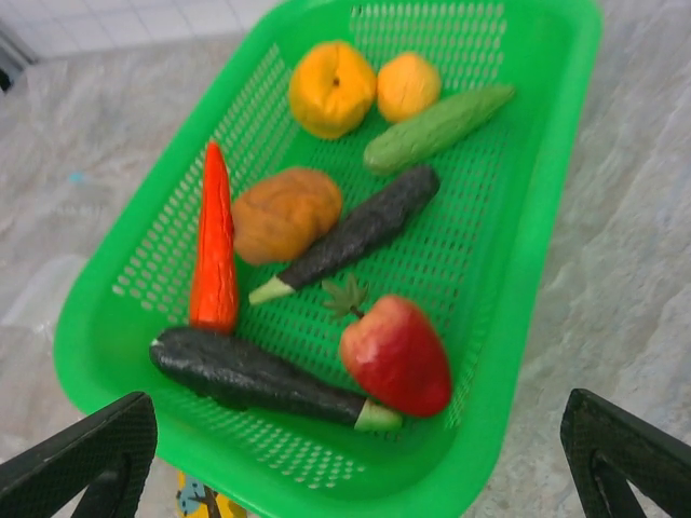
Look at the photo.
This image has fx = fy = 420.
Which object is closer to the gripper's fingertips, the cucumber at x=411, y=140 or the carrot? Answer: carrot
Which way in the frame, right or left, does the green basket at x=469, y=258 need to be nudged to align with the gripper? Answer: left
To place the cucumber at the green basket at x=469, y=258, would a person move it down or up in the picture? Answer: down
